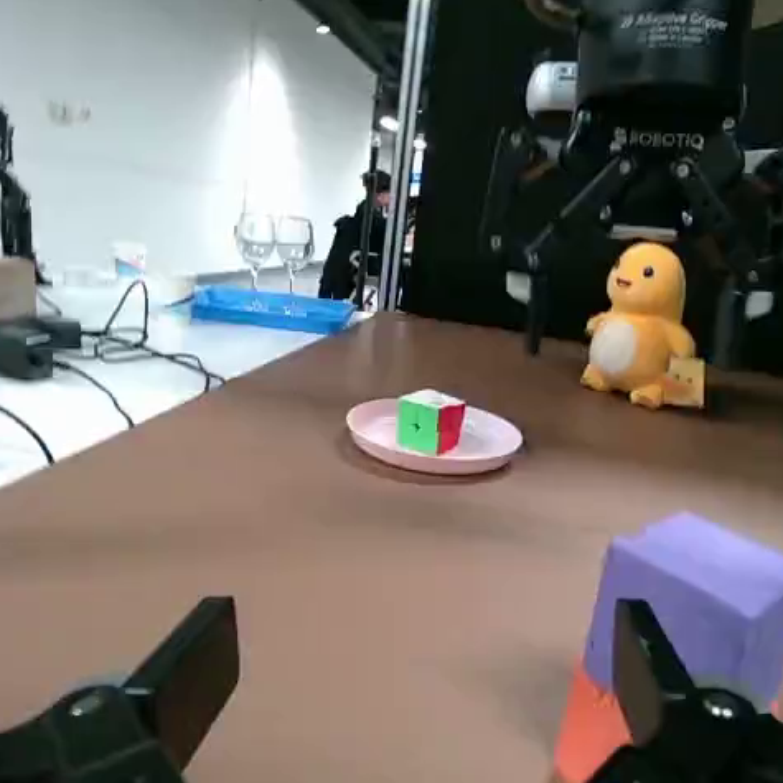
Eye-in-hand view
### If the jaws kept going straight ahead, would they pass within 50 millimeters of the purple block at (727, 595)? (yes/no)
No

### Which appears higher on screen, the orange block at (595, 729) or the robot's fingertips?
The robot's fingertips.

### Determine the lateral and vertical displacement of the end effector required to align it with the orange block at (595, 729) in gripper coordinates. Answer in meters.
0.062 meters to the right, then 0.101 meters down.

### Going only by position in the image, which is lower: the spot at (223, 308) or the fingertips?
The fingertips.

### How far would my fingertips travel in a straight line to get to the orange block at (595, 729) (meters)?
approx 0.154 meters

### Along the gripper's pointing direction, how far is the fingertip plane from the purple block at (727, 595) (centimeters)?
Approximately 6.5 centimeters.

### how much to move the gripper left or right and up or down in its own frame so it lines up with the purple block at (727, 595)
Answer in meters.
0.099 meters to the right, then 0.026 meters down.

